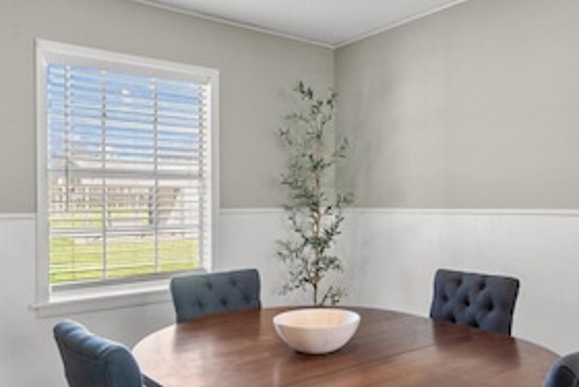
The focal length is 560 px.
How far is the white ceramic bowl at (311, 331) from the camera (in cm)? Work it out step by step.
Endpoints: (272, 324), (359, 324)
Actual size ≈ 32.0 cm
Size in pixels = 359 - 272 = 87 px
Distance from the camera = focal length · actual size / size in pixels = 560 · 32.0 / 87 = 206.0 cm
